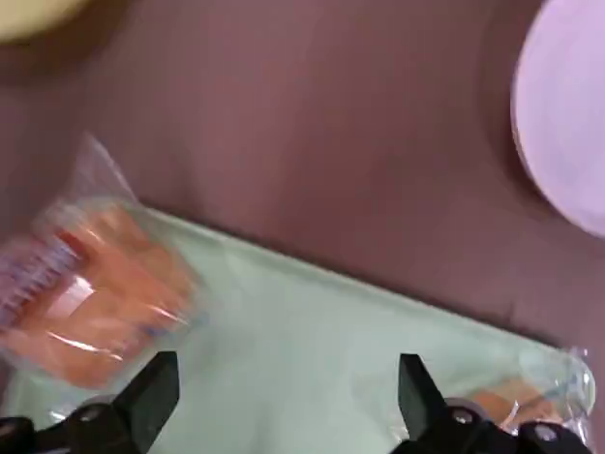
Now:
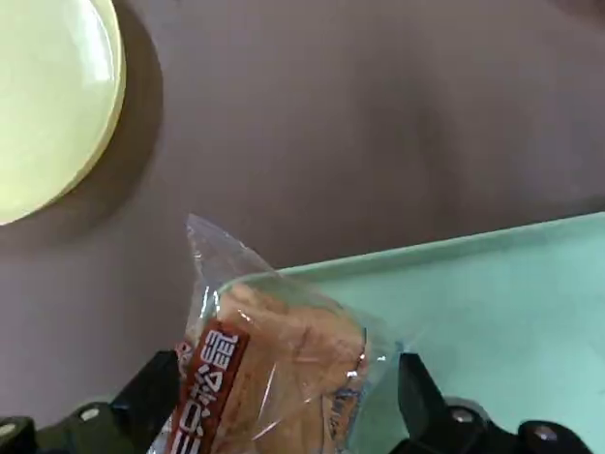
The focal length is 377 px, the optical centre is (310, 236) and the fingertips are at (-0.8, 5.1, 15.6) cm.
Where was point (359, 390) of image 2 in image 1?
[159, 334]
